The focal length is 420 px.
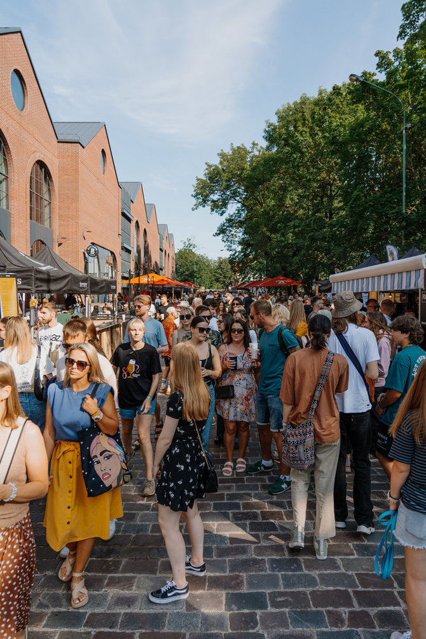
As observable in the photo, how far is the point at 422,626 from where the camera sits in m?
2.24

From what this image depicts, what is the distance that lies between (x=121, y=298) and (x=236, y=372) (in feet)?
101

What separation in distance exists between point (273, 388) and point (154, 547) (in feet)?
6.75

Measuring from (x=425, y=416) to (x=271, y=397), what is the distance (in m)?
2.74

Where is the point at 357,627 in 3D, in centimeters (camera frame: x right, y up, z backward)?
(91, -193, -261)

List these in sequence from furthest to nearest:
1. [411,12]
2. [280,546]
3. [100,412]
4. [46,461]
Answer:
[411,12]
[280,546]
[100,412]
[46,461]

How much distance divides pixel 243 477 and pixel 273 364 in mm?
1430

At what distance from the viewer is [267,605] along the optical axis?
281 centimetres

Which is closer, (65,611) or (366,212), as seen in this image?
(65,611)

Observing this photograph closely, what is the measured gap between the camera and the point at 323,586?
2.98 m

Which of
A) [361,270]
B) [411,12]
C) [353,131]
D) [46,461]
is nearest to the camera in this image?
[46,461]

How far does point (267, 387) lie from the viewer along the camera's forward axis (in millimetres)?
4812

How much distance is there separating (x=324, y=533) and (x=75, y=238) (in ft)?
91.8

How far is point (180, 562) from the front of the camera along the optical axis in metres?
2.87

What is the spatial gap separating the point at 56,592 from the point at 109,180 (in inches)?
1537

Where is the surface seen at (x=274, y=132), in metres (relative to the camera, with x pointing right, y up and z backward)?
(4.65, 14.01, -31.11)

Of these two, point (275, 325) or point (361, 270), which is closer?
point (275, 325)

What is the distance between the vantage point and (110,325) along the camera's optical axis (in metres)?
14.3

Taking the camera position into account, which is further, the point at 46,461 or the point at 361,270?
the point at 361,270

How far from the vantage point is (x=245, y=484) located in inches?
188

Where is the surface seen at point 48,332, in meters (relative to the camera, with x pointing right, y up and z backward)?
(-2.13, -0.16, -5.36)

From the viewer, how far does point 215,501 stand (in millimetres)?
4379

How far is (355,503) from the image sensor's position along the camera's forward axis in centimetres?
371
